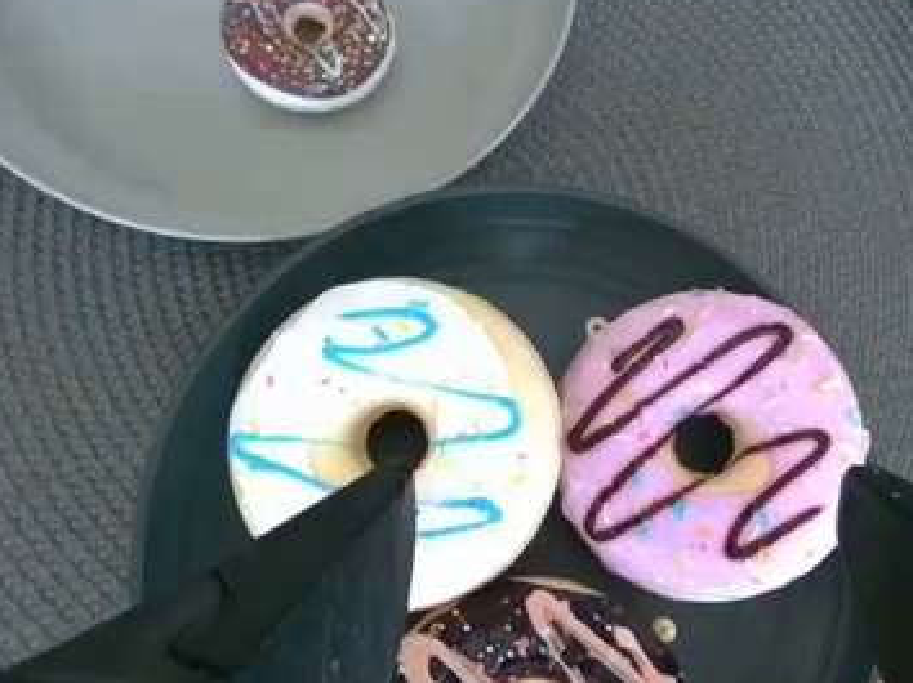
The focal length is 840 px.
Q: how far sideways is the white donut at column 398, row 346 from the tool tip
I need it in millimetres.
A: Left by 47 mm
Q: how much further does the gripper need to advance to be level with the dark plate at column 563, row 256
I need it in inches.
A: About 5.9 in
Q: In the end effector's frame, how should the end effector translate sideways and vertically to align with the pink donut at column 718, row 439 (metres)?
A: Right by 0.035 m; down by 0.036 m
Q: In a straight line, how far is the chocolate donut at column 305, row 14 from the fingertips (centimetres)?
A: About 20.5 cm
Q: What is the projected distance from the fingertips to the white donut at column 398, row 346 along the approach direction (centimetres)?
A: About 9.9 cm
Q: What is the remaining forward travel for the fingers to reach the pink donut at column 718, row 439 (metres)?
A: About 0.110 m
